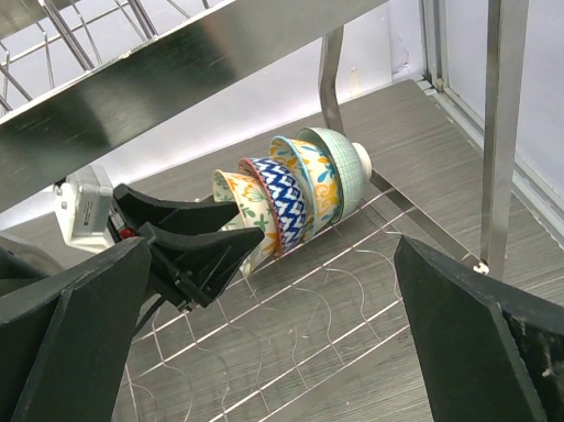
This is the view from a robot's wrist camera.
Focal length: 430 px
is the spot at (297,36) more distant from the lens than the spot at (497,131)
No
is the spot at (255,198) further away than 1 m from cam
No
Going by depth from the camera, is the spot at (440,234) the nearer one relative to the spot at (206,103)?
Yes
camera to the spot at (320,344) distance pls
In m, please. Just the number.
0.450
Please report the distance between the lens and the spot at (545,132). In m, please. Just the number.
0.526
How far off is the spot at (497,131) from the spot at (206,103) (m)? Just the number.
0.528
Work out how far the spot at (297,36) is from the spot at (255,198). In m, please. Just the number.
0.262
